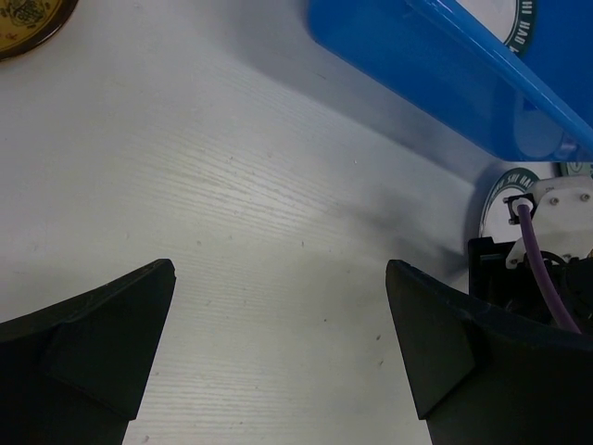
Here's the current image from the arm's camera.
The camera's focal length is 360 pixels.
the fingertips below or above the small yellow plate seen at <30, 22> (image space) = below
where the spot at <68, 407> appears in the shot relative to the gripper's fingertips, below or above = below
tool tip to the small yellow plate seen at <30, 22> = 20.6 cm
